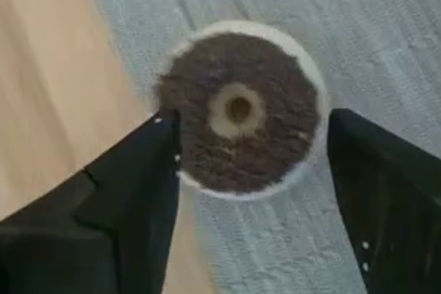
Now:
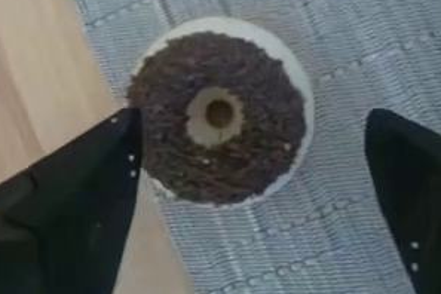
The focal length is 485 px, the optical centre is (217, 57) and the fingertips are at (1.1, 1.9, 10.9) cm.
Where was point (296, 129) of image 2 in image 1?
[311, 119]
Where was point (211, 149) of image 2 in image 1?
[232, 139]
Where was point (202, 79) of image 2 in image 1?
[224, 75]
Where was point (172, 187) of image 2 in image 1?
[197, 178]
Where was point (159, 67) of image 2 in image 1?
[184, 66]
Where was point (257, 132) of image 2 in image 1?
[275, 123]
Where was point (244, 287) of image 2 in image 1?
[263, 278]
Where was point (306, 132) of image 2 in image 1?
[320, 122]
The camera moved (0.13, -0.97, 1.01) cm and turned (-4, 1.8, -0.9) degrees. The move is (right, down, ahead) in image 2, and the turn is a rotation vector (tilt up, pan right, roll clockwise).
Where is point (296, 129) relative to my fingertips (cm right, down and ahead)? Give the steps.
In image 1: (311, 119)
Lens distortion: small
With the camera's turn undone = (311, 119) rotated by (4, -1.8, 0.9) degrees = (294, 86)
Disparity in y = 86 - 129 = -43 px
Pixels from centre = 86 - 57 = 29 px
Depth = (focal length × move down - pixels from centre × move ahead) / disparity = (485 × (-0.97) - 29 × 1.01) / (-43) = (-470.45 - 29.29) / (-43) = -499.74 / (-43) = 11.6 cm
Right of the camera = (x - centre x) × depth / focal length = (296 - 217) × 11.6 / 485 = 1.9 cm
Down from the camera = (y - centre y) × depth / focal length = (129 - 57) × 11.6 / 485 = 1.7 cm
From the fingertips = (right, down, depth) - fingertips = (1.9, 1.7, 11.6) - (1.1, 1.9, 10.9) = (0.8, -0.2, 0.7) cm
Would the fingertips close on that exact spot? maybe
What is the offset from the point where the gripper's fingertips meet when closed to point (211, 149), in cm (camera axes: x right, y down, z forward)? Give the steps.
In image 1: (232, 139)
Lens distortion: small
With the camera's turn undone = (232, 139) rotated by (4, -1.8, 0.9) degrees = (216, 105)
Disparity in y = 105 - 149 = -44 px
Pixels from centre = 105 - 57 = 48 px
Depth = (focal length × move down - pixels from centre × move ahead) / disparity = (485 × (-0.97) - 48 × 1.01) / (-44) = (-470.45 - 48.48) / (-44) = -518.93 / (-44) = 11.8 cm
Right of the camera = (x - centre x) × depth / focal length = (211 - 217) × 11.8 / 485 = -0.1 cm
Down from the camera = (y - centre y) × depth / focal length = (149 - 57) × 11.8 / 485 = 2.2 cm
From the fingertips = (right, down, depth) - fingertips = (-0.1, 2.2, 11.8) - (1.1, 1.9, 10.9) = (-1.2, 0.3, 0.9) cm
Would the fingertips close on that exact spot? maybe
